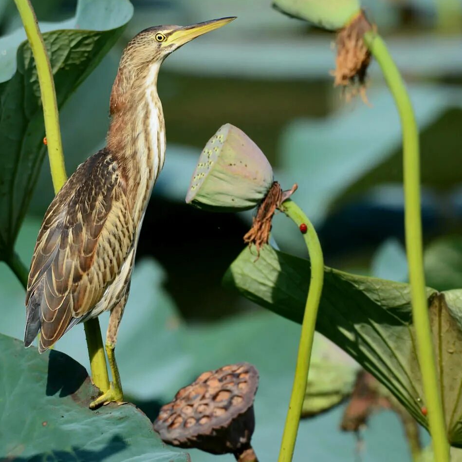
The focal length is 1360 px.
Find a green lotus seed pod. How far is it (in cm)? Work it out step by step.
Location: (230, 173)
Opposite edges: (208, 209), (251, 139)
Span in pixels = sqrt((251 - 208)^2 + (209 - 139)^2) = 82 px
Real span ≈ 6.5 cm
Distance = focal length * real span / span in pixels = 1360 * 6.5 / 82 = 107.8 cm
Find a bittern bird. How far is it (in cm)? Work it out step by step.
Location: (106, 207)
Opposite edges: (44, 350), (165, 26)
Span in pixels = sqrt((165 - 44)^2 + (350 - 26)^2) = 346 px
Real span ≈ 29.5 cm
Distance = focal length * real span / span in pixels = 1360 * 29.5 / 346 = 116.0 cm
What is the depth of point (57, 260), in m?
1.158
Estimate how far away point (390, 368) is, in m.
1.255
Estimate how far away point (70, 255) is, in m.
1.161
